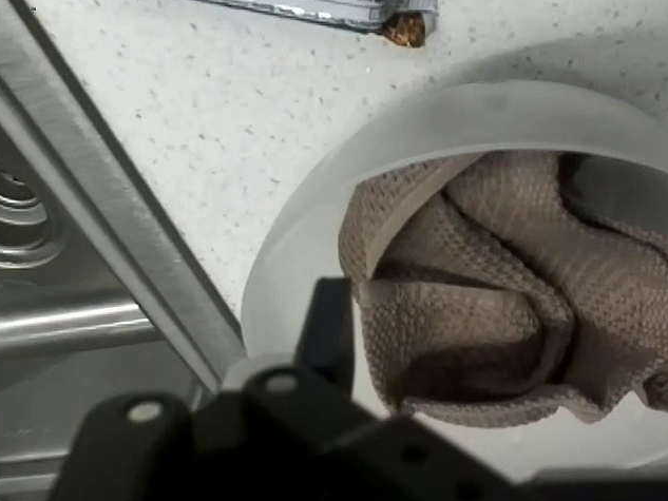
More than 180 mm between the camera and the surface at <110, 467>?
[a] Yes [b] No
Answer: [b] No
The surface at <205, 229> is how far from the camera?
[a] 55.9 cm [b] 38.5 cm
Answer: [b] 38.5 cm
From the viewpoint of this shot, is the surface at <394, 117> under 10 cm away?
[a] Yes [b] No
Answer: [b] No
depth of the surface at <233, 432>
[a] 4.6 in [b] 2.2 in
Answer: [a] 4.6 in
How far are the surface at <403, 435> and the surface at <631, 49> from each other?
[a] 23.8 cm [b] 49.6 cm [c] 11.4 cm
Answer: [a] 23.8 cm
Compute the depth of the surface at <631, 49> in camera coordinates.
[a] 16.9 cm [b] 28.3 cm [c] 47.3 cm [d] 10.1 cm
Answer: [b] 28.3 cm
